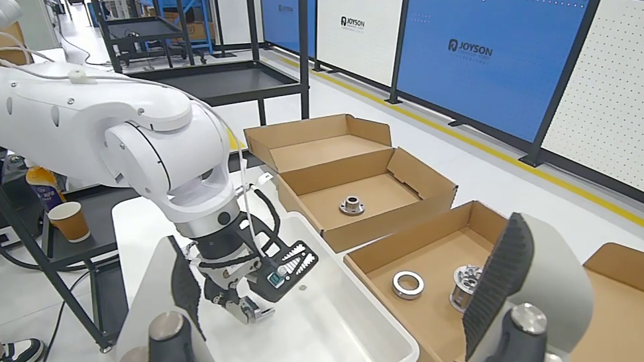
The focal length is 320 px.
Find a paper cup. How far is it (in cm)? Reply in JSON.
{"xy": [69, 221], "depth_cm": 76.9}
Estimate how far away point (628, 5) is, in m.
1.34
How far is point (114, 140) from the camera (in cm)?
27.7
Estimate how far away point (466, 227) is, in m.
0.64
